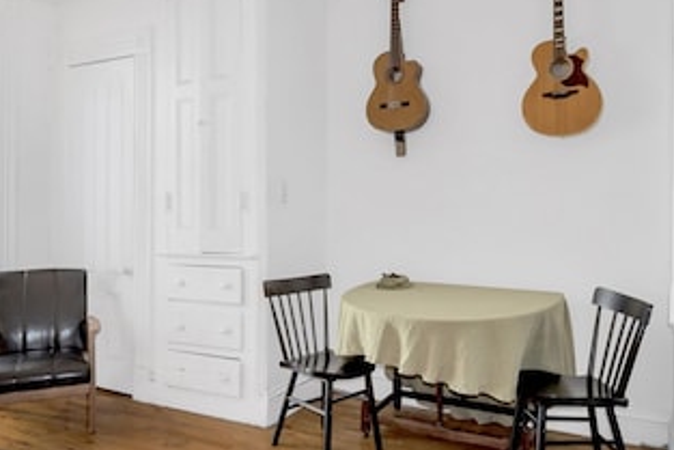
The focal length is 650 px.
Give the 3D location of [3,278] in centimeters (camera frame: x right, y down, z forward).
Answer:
(-195, 31, 381)

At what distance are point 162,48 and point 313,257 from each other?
1616mm

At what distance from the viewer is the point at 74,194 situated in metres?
4.47

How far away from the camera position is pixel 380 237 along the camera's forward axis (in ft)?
13.4

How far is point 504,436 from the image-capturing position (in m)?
3.38

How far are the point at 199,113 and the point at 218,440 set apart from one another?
1876 millimetres

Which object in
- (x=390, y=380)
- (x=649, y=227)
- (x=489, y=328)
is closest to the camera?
(x=489, y=328)

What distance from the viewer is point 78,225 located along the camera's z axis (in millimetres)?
4458

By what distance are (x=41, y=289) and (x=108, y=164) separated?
929mm

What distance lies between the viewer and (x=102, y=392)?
4.39 m

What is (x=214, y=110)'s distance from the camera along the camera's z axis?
3.87 m

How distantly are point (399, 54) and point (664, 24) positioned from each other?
143cm

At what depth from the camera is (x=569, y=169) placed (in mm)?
3518

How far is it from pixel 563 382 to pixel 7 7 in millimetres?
4021

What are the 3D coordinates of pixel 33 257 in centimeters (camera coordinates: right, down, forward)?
(-207, 22, 444)

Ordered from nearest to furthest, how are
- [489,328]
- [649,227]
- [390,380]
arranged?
[489,328] < [649,227] < [390,380]

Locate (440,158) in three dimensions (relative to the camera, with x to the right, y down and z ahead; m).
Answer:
(0.62, -0.40, 3.88)

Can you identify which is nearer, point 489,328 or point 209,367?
point 489,328

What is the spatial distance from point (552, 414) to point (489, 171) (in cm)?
139

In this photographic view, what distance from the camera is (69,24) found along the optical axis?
4.46 m

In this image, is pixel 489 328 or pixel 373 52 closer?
pixel 489 328

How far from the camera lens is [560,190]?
11.6 ft

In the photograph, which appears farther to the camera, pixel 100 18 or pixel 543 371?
pixel 100 18
